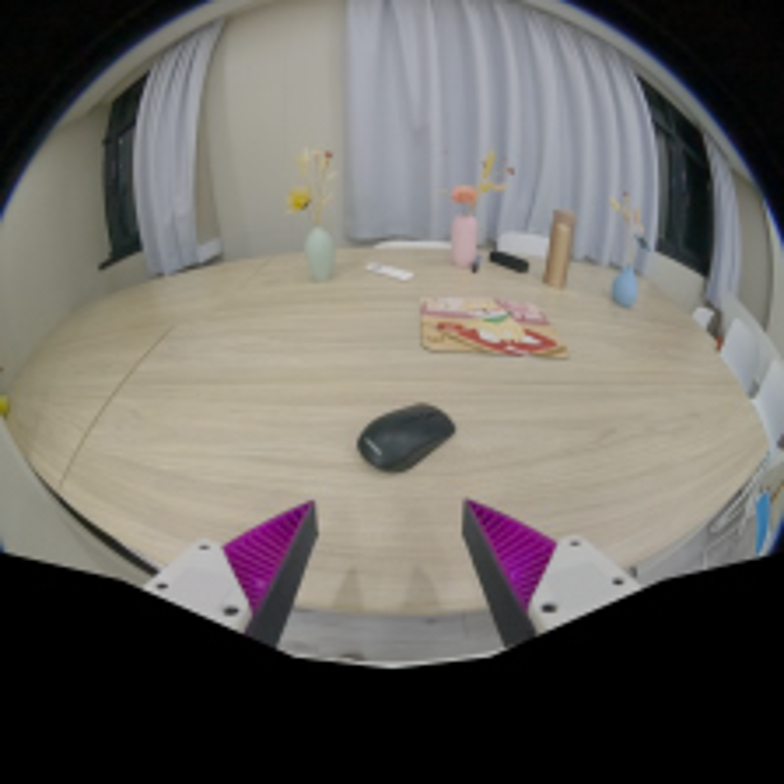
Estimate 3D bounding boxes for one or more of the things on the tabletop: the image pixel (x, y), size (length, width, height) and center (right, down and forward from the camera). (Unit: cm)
black computer mouse: [400, 439]; [9.7, 5.4, 2.8]; [1.6, 4.8, 31.5] cm

